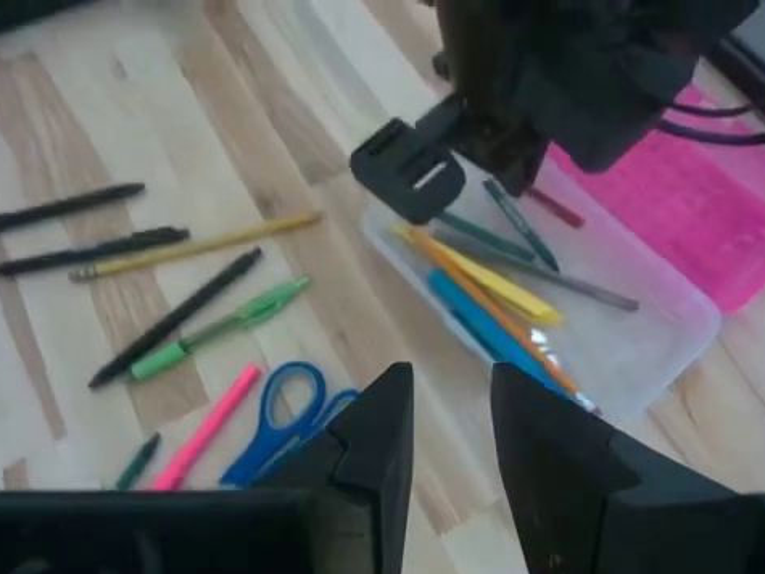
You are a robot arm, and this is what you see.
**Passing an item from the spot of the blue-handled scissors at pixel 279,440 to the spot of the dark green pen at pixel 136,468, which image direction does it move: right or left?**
left

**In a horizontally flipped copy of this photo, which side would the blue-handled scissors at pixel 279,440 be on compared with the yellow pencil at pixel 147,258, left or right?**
left

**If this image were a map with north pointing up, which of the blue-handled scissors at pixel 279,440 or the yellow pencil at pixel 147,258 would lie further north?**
the yellow pencil

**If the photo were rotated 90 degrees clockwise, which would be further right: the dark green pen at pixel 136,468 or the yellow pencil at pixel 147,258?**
the yellow pencil

